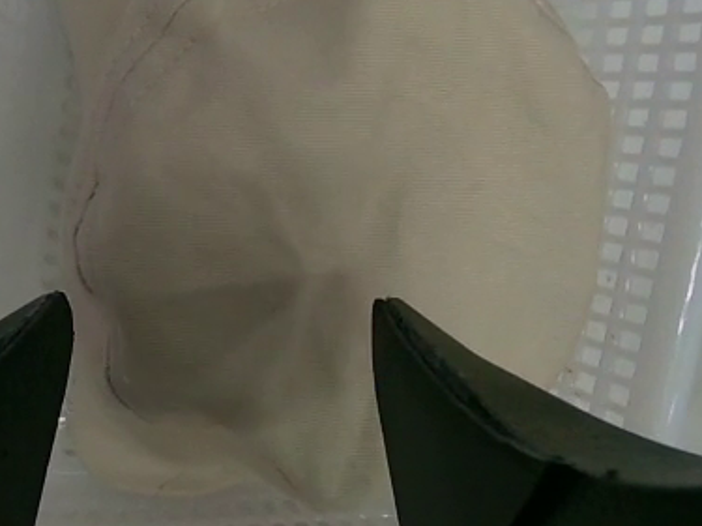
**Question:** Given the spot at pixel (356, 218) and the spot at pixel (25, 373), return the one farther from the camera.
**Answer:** the spot at pixel (356, 218)

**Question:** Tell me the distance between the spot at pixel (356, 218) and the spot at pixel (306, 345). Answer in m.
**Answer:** roughly 0.029 m

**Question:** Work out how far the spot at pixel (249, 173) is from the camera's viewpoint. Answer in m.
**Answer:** roughly 0.145 m

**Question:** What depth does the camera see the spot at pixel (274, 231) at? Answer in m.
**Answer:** roughly 0.150 m

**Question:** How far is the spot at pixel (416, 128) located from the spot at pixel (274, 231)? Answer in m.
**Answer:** roughly 0.039 m

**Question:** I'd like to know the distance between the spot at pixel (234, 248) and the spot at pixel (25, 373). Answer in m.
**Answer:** roughly 0.050 m

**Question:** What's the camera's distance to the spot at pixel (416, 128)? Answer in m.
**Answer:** roughly 0.160 m

